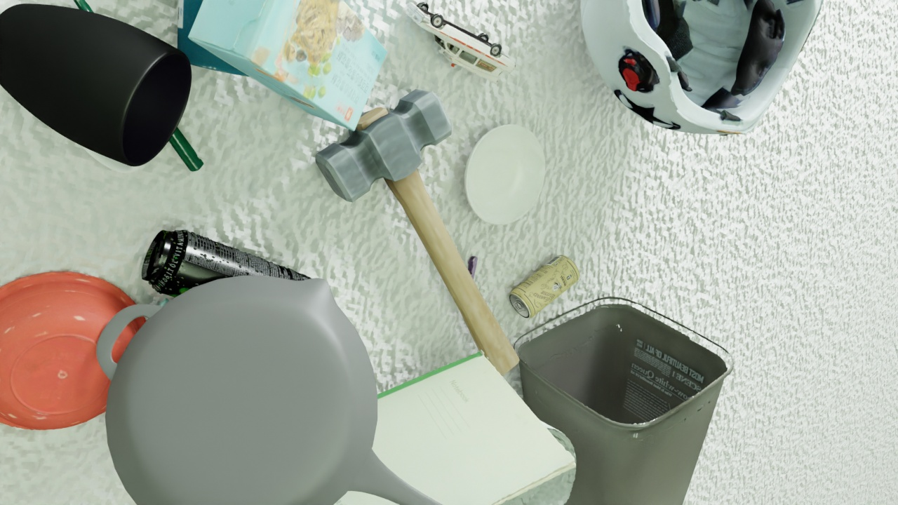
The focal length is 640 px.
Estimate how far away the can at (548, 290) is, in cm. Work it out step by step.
Opposite edges: (514, 310), (574, 262)
Actual size ~ 8.8 cm
Size in pixels = sqrt((574 - 514)**2 + (310 - 262)**2) = 77 px
Distance from the camera = focal length * actual size / size in pixels = 640 * 8.8 / 77 = 73.1 cm
